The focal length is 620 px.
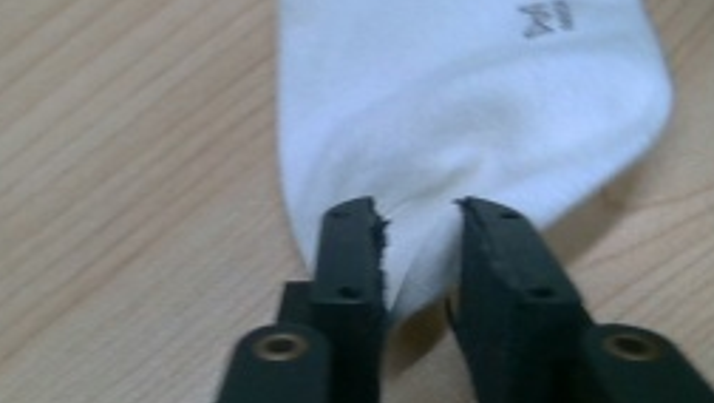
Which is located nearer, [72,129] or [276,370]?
[276,370]

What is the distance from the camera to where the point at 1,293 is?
0.452ft

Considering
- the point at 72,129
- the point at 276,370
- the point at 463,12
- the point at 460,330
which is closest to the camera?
the point at 276,370

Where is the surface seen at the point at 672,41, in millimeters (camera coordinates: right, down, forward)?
(69, -35, 135)

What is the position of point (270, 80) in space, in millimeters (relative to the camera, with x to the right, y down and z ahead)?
(-21, -29, 147)

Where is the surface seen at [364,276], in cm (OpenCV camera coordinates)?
(0.1, 1.0, 7.8)

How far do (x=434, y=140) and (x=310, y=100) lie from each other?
0.111 feet

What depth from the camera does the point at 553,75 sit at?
110 mm

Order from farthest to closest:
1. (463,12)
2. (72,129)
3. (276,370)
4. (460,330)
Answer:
(72,129), (463,12), (460,330), (276,370)

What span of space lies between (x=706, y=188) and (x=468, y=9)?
0.196ft

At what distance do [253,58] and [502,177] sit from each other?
75 millimetres

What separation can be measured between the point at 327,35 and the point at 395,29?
0.02 metres

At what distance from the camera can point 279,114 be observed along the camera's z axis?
5.59 inches

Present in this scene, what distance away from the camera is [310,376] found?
65 millimetres

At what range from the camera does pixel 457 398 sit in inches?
4.53

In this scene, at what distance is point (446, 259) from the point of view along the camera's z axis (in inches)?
3.88

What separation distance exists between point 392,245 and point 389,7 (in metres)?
0.06

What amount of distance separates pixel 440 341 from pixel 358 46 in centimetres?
6.4

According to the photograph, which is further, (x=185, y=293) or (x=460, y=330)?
(x=185, y=293)

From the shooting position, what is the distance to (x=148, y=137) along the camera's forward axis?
0.482 ft

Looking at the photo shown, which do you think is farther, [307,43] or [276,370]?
[307,43]

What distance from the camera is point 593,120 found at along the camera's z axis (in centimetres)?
10.4

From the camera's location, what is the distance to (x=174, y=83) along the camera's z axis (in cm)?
15.1
